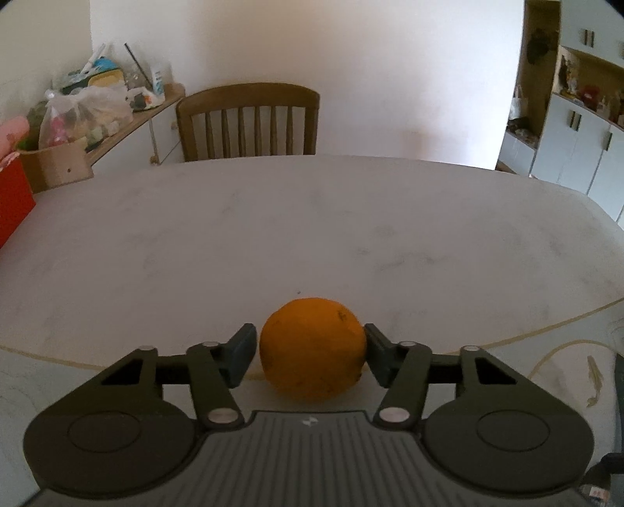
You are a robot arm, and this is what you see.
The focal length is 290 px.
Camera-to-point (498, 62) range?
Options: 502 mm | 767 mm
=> 767 mm
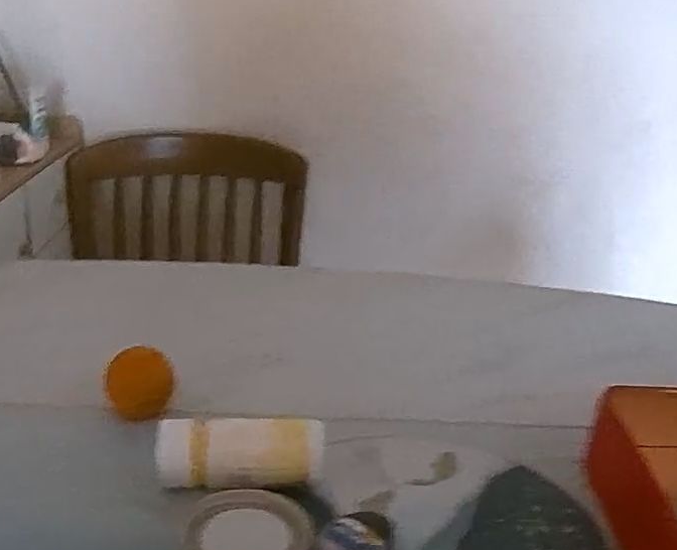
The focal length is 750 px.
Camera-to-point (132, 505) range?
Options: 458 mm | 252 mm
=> 458 mm
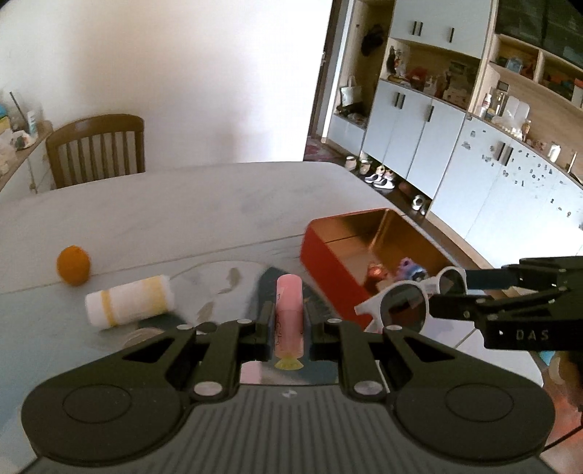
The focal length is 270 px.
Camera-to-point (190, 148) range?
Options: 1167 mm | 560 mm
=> 1167 mm
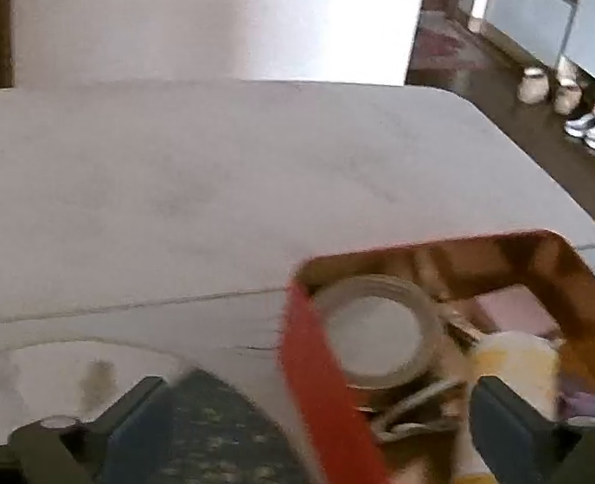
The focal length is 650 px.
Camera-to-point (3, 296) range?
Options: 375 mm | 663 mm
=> 375 mm
